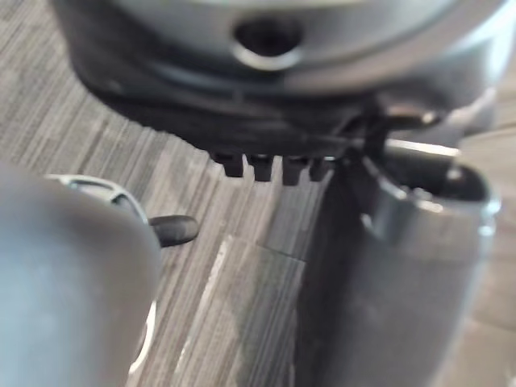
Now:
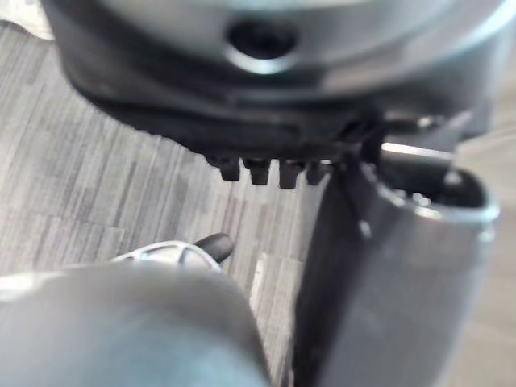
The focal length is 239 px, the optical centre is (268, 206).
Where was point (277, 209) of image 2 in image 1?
[250, 193]
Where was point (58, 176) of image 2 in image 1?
[19, 121]
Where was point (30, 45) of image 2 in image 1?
out of view
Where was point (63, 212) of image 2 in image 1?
[18, 160]
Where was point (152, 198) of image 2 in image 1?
[120, 162]
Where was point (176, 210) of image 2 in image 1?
[144, 177]
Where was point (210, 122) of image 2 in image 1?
on the gripper
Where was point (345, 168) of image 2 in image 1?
on the gripper
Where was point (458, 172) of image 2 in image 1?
on the gripper
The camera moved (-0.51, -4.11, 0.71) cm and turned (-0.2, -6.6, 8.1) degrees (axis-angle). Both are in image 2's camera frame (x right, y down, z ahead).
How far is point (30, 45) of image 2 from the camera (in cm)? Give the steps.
Same point in image 1: out of view, so can't triangulate
Depth ≈ 53.9 cm
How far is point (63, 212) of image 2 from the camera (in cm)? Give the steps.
Same point in image 1: (18, 160)
Lens distortion: small
Without the rotation = (18, 160) rotated by (0.2, 6.6, -8.1) degrees = (66, 194)
Shift in y = 194 − 212 = -18 px
Pixels from centre = 194 − 206 = -12 px
Depth = (focal length × move down − pixels from centre × move ahead) ÷ shift = (239 × (-4.11) − (-12) × 0.71) ÷ (-18) = (-982.29 − (-8.52)) ÷ (-18) = -973.77 ÷ (-18) = 54.1 cm
